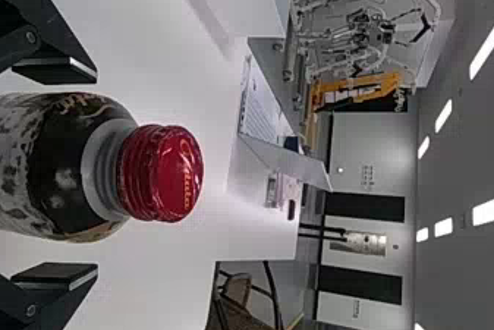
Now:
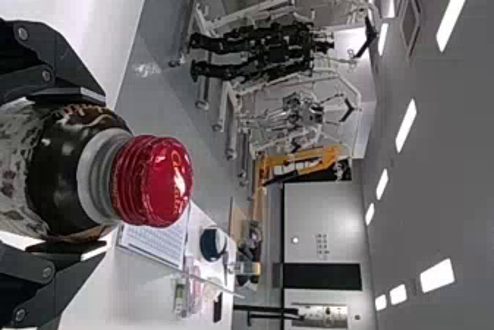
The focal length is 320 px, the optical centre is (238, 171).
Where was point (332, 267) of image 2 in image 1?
[375, 198]
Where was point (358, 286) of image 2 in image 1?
[400, 218]
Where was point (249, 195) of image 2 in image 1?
[302, 121]
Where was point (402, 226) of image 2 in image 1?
[460, 160]
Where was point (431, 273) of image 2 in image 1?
[486, 207]
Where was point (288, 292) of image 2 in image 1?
[328, 219]
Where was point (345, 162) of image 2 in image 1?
[406, 89]
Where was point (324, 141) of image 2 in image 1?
[387, 66]
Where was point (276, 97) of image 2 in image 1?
[340, 14]
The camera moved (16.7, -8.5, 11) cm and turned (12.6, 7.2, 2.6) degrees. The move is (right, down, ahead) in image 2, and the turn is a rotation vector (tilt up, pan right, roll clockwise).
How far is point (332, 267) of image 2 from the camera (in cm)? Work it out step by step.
In image 1: (375, 198)
Lens distortion: small
With the camera's turn undone = (375, 198) rotated by (-12.6, -7.2, -2.6) degrees = (337, 263)
Shift in x = 337 − 332 = 5 px, too small to triangulate
Estimated depth ≈ 768.9 cm
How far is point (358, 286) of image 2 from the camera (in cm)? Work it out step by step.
In image 1: (400, 218)
Lens distortion: small
With the camera's turn undone = (400, 218) rotated by (-12.6, -7.2, -2.6) degrees = (363, 282)
Shift in x = 363 − 358 = 5 px, too small to triangulate
Estimated depth ≈ 743.1 cm
